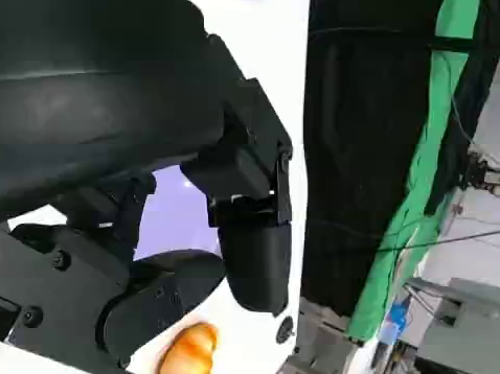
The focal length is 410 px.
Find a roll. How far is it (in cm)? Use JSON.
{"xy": [185, 361], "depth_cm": 45.6}
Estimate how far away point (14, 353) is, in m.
0.301
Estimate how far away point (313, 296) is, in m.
1.119
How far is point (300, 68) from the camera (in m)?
0.524
